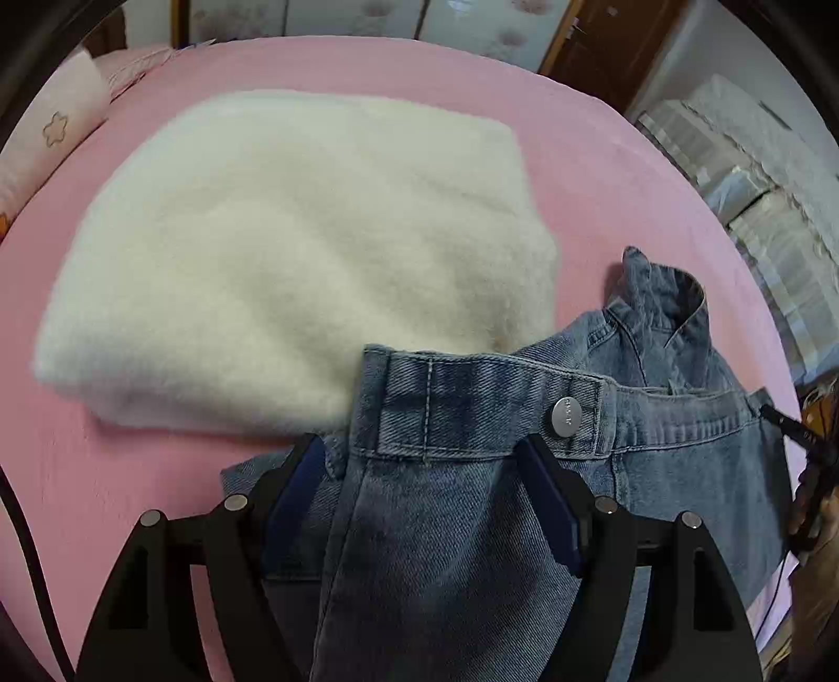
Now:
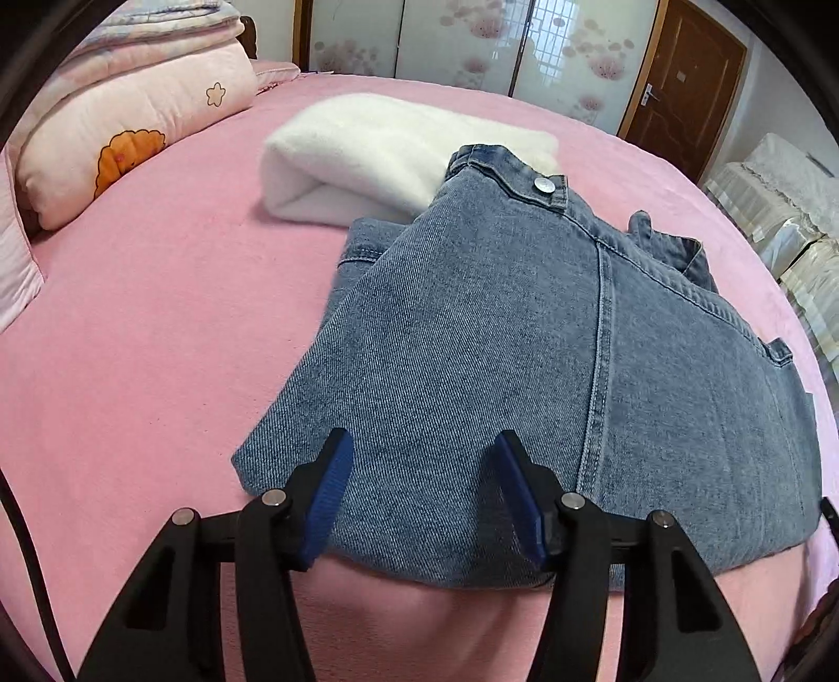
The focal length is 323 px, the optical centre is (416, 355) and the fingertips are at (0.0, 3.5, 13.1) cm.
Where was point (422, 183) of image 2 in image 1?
[310, 369]
